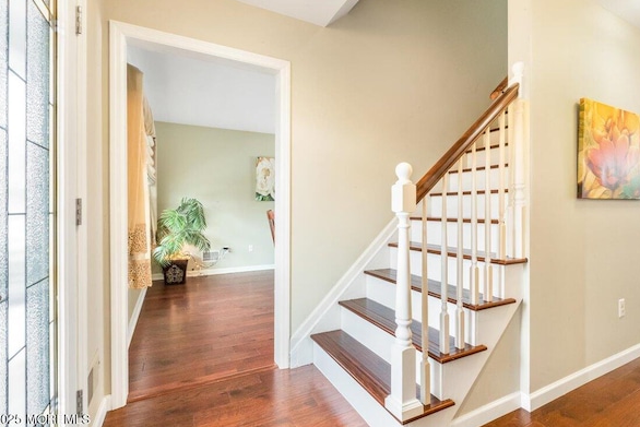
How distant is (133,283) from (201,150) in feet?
12.0

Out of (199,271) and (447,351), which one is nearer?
(447,351)

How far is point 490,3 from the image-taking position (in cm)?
300

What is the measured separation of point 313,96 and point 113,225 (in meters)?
1.47

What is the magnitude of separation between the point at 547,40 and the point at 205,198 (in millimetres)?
4878

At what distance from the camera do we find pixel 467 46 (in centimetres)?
279

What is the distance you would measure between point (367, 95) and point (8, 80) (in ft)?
6.50

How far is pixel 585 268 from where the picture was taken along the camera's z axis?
1.79 m

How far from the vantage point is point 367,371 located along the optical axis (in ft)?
5.21

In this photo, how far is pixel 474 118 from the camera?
287cm

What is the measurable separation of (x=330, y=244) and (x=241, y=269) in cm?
361

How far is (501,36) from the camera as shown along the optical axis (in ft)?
10.1

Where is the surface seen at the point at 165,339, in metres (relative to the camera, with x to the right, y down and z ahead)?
(-1.29, 1.04, 2.55)

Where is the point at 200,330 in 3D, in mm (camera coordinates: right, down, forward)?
(-1068, 1044, 2725)

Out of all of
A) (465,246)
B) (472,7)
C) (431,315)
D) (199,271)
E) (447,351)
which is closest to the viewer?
(447,351)

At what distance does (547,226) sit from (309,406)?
5.47 ft

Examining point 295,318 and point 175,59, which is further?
point 175,59

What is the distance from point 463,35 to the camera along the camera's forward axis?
275 centimetres

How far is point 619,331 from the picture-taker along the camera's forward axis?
1.99m

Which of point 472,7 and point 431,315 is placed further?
point 472,7

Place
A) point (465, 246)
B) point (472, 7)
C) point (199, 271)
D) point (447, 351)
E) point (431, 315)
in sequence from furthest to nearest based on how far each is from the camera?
1. point (199, 271)
2. point (472, 7)
3. point (465, 246)
4. point (431, 315)
5. point (447, 351)

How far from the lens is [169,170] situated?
496 cm

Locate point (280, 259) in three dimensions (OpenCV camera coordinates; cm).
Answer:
(-27, 31, 205)
